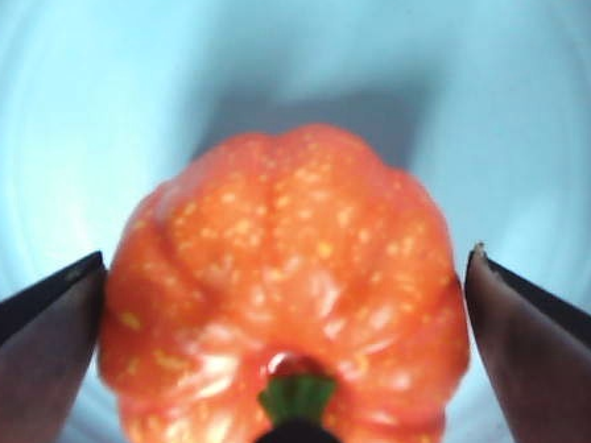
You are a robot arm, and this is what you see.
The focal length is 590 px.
L/R offset from the fingertips to the plate at (x=53, y=36) (cm; use signs: + is right) ... -6.0
jaw tip to the pumpkin at (x=284, y=285) distance (cm) ... 2.7
the plate at (x=53, y=36) offset above or below gripper aim (wrist camera) (cm; count up as positive) ... +4.5
forward gap from the jaw tips along the approach axis to the plate at (x=53, y=36) (cm) ... 3.9
